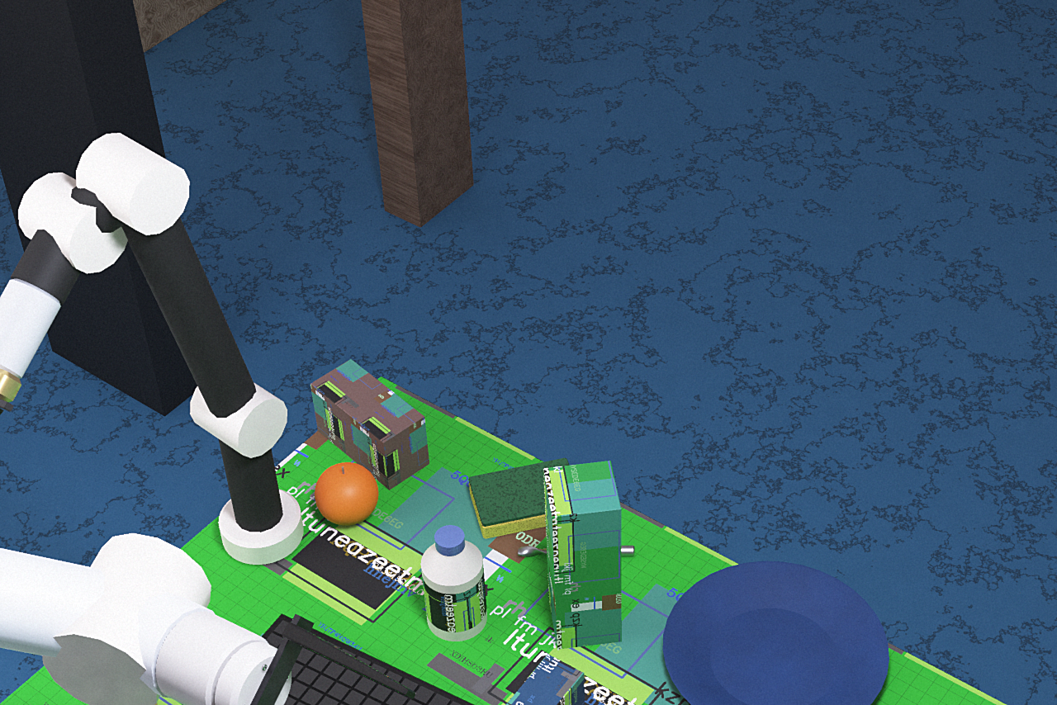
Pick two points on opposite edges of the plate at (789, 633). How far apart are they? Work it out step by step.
Physical size ≈ 22.2 cm
Opposite edges: (664, 633), (884, 633)
Size in pixels = 884 - 664 = 220 px
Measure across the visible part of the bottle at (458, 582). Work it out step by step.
Physical size ≈ 6.2 cm
Opposite edges: (423, 586), (484, 580)
Size in pixels = √((484 - 423)² + (586 - 580)²) = 61 px
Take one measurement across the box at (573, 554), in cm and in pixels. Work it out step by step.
Physical size ≈ 7.2 cm
Opposite edges: (547, 556), (621, 553)
Size in pixels = √((621 - 547)² + (556 - 553)²) = 74 px
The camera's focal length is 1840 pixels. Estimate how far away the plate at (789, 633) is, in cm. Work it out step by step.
Depth = focal length · physical size / size in pixels = 1840 · 22.2 / 220 = 185.7 cm
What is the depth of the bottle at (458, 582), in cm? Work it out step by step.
Depth = focal length · physical size / size in pixels = 1840 · 6.2 / 61 = 187.0 cm
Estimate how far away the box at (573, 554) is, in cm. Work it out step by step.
Depth = focal length · physical size / size in pixels = 1840 · 7.2 / 74 = 179.0 cm
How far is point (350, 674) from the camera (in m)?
1.851
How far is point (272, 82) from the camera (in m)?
3.954
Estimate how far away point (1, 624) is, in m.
1.440
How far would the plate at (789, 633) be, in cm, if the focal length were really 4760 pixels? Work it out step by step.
Depth = focal length · physical size / size in pixels = 4760 · 22.2 / 220 = 480.3 cm
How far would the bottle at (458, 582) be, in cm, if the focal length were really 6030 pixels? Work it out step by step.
Depth = focal length · physical size / size in pixels = 6030 · 6.2 / 61 = 612.9 cm
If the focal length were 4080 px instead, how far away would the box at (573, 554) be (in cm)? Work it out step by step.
Depth = focal length · physical size / size in pixels = 4080 · 7.2 / 74 = 397.0 cm
